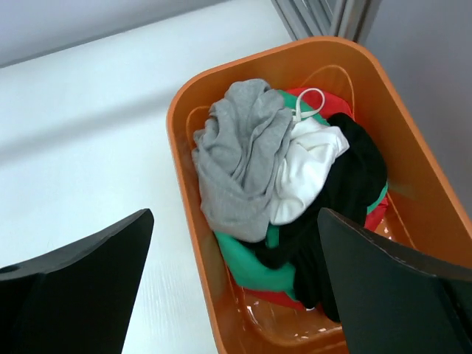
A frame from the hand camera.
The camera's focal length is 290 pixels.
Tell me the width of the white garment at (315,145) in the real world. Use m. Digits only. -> 0.054
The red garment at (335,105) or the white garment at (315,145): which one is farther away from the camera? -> red garment
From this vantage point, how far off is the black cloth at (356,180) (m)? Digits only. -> 0.338
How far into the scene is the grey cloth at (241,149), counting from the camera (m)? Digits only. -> 0.338
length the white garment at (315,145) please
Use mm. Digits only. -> 120
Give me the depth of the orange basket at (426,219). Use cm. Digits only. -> 32.9
